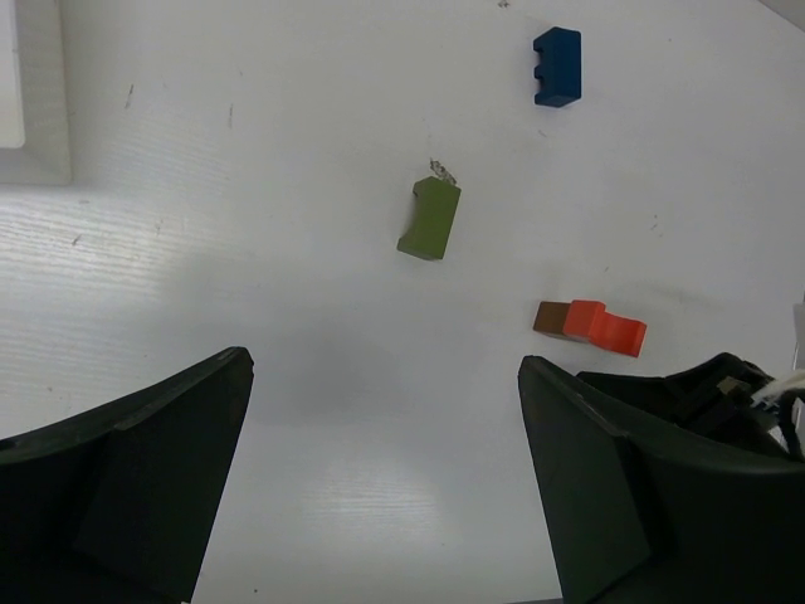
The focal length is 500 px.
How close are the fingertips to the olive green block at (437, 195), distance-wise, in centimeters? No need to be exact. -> The olive green block at (437, 195) is located 26 centimetres from the end effector's fingertips.
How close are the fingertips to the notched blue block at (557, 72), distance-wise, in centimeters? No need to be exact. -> The notched blue block at (557, 72) is located 39 centimetres from the end effector's fingertips.
